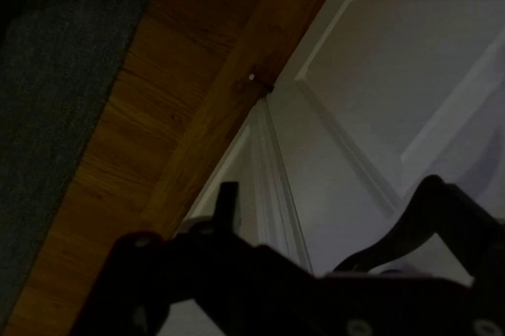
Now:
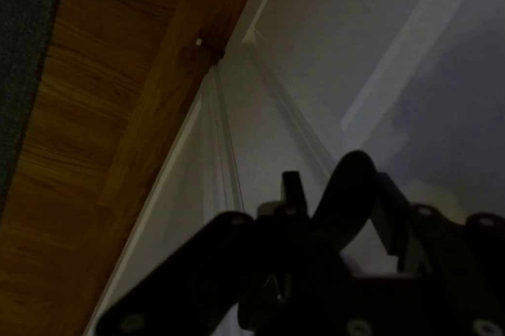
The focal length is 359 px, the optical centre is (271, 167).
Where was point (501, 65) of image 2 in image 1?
out of view
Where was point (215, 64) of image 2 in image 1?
[263, 97]
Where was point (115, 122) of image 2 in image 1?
[166, 143]
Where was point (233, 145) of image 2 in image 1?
[285, 170]
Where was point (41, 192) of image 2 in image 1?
[91, 201]
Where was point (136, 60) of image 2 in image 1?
[193, 89]
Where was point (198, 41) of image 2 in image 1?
[251, 76]
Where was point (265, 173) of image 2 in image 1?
[320, 195]
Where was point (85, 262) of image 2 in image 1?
hidden
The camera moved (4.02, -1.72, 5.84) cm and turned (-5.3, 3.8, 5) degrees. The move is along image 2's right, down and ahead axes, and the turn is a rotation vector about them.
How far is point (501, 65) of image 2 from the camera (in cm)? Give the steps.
Same point in image 1: out of view, so can't triangulate
Depth ≈ 18.2 cm
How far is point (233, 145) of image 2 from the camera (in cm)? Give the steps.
Same point in image 1: (285, 170)
Lens distortion: small
Without the rotation = (285, 170) rotated by (5.3, -3.8, -5) degrees = (260, 137)
Disparity in x = 260 − 233 = 27 px
Pixels from centre = 260 − 271 = -11 px
Depth = (focal length × move right − pixels from centre × move ahead) / disparity = (359 × 4.02 − (-11) × 5.84) / 27 = (1443.18 − (-64.24)) / 27 = 1507.42 / 27 = 55.8 cm
